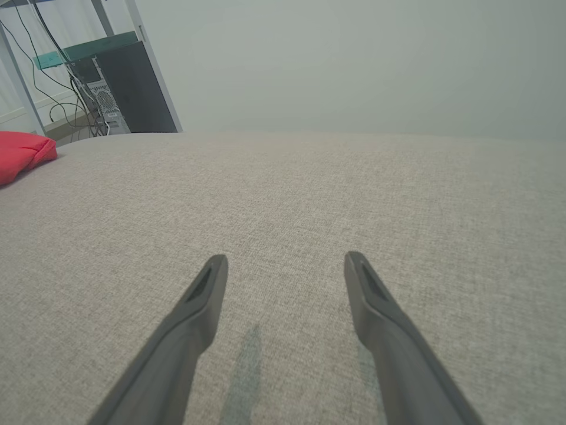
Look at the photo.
In this image, the depth of the spot at 33,79 is roughly 214.4 centimeters.
The spot at 564,249 lies at roughly 13.1 centimeters from the camera.
Measured from the camera, the closer of the dark computer tower at 134,89 and the spot at 229,231 is the spot at 229,231.
The distance between the lens and the spot at 92,236 is 20.5 centimeters.
Measured point to point, the spot at 529,365 and the dark computer tower at 134,89 are 176.6 centimeters apart.
In the depth comparison of the spot at 552,254 and the spot at 93,301, the closer one is the spot at 552,254.
By my estimate, the spot at 529,365 is 9.3 centimeters from the camera.
